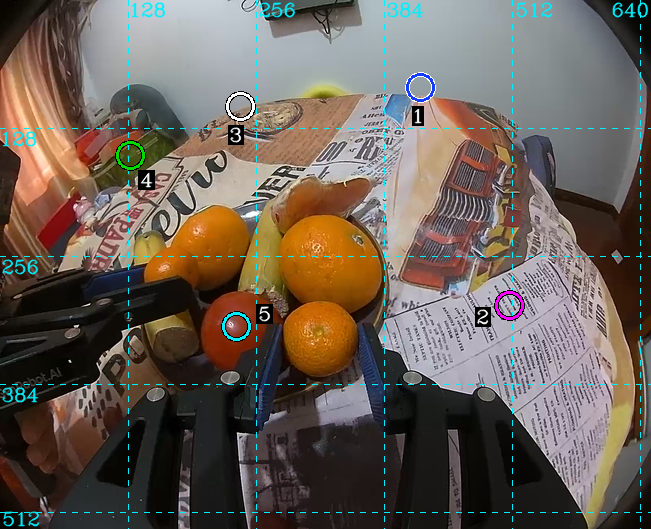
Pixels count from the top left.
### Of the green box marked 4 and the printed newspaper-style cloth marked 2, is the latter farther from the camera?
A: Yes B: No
B

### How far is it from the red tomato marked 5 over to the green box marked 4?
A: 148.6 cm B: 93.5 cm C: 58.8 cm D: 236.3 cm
A

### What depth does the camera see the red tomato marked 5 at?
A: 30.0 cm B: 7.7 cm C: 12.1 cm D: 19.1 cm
C

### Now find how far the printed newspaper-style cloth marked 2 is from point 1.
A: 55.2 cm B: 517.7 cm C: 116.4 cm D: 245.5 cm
C

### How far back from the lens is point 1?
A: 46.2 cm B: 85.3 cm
B

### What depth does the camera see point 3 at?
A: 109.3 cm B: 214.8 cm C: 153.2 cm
A

